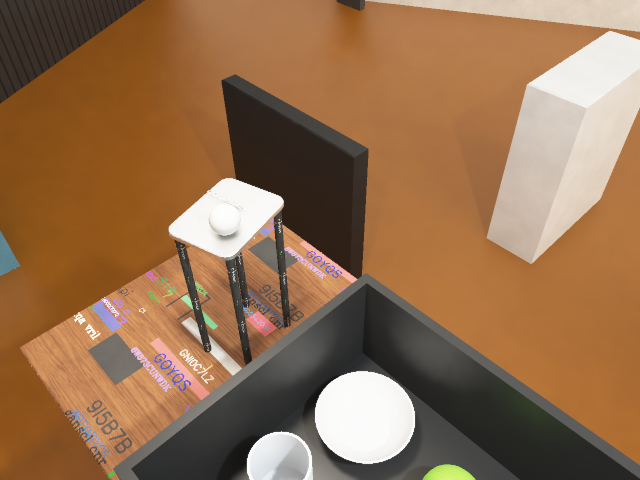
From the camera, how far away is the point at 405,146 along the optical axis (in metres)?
2.503

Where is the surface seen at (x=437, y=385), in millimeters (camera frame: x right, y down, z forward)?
(163, 202, 785)

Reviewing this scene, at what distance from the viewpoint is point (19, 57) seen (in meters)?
2.876

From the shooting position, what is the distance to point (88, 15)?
10.770 feet

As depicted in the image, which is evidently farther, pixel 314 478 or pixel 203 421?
pixel 314 478

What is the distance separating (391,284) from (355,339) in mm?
1083

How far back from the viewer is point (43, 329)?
1808 millimetres

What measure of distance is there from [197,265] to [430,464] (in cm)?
53.7

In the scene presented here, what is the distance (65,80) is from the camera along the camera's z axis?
117.45 inches

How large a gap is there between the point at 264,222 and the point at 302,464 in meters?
0.320

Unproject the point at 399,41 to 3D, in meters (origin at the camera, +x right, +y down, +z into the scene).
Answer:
(0.459, -1.146, 3.255)

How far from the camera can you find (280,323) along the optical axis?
95.0 centimetres

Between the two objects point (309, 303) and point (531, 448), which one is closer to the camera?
point (531, 448)

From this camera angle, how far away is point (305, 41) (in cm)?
327.4

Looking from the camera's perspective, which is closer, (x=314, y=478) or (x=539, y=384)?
(x=314, y=478)

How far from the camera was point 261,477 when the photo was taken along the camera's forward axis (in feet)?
2.456

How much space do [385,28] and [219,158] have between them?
1.542m
